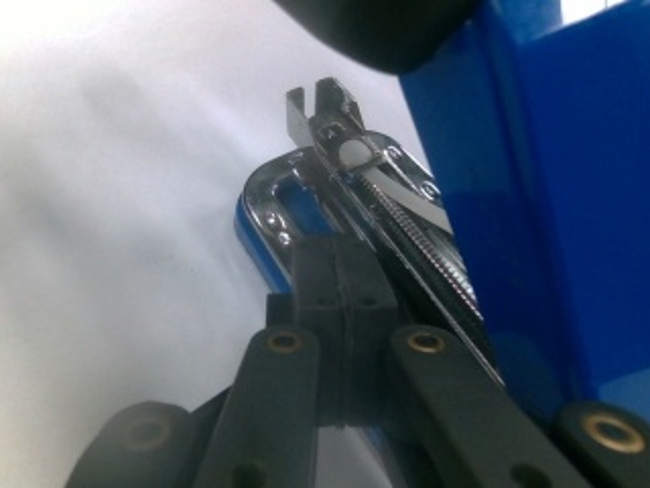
distance the surface at (191, 310) to the surface at (139, 228) - 4 cm
distance the surface at (35, 293) to the surface at (551, 354) - 13 cm
distance the surface at (218, 72) to the surface at (437, 106) - 15 cm
nearer item, the surface at (437, 106) vs the surface at (139, 228) - The surface at (437, 106)
closest between the surface at (106, 74) and the surface at (35, 293) - The surface at (35, 293)
the surface at (191, 310) range from camera - 12 cm
depth to the surface at (218, 72) - 19 cm
